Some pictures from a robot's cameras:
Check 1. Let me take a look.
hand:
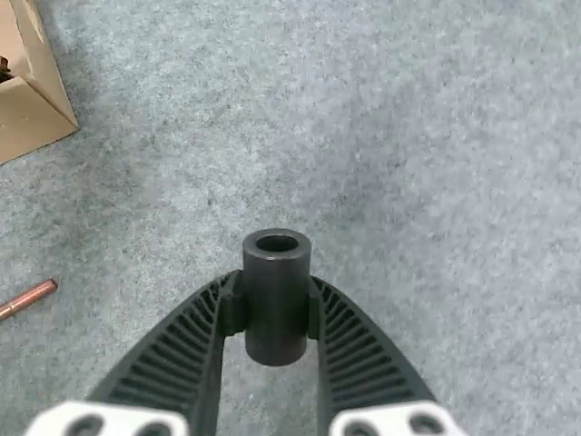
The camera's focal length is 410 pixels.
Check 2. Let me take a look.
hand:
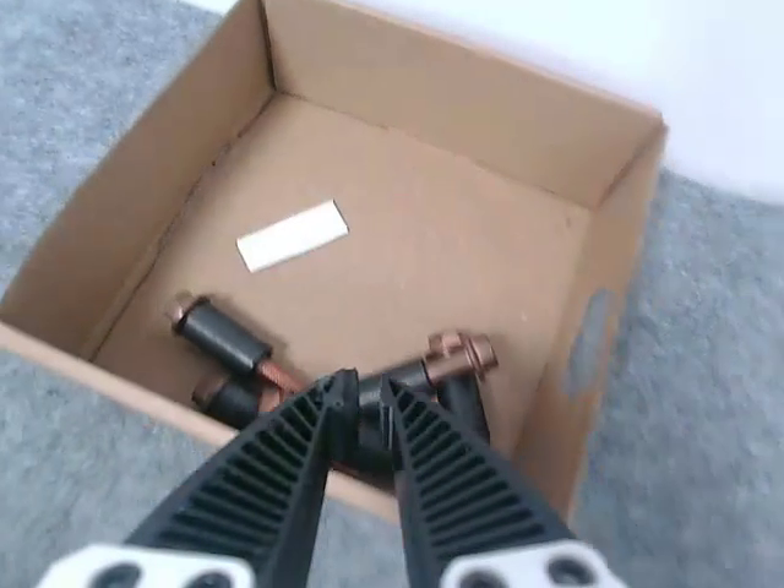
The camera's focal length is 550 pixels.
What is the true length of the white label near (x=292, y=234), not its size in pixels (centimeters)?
Approximately 5.2 cm.
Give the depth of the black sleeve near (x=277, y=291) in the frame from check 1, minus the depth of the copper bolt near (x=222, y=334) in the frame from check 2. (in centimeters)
-11.4 cm.
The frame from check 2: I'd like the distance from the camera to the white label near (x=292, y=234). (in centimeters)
Approximately 26.8 cm.
